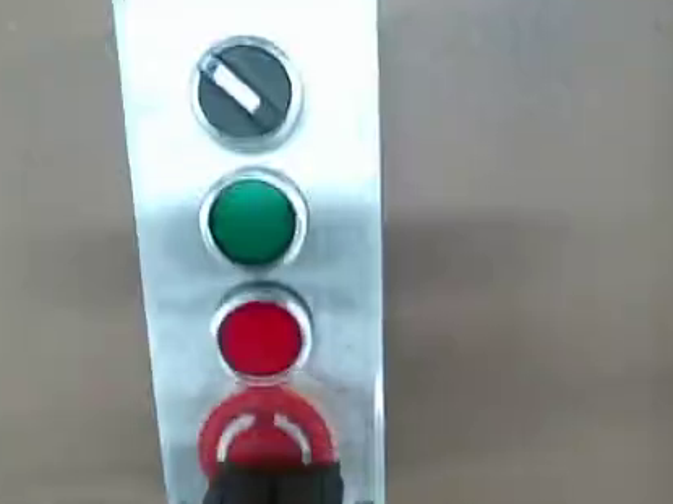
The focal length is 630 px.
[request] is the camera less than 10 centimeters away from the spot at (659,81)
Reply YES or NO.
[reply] NO
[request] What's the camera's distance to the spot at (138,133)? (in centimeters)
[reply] 17 centimeters, roughly.
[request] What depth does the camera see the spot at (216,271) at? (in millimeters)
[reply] Roughly 179 millimeters.
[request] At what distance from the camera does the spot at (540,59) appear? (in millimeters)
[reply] Looks like 241 millimeters.
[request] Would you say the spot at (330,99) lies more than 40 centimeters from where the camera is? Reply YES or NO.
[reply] NO
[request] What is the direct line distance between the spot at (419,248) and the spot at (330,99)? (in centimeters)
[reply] Around 9 centimeters, point to point.
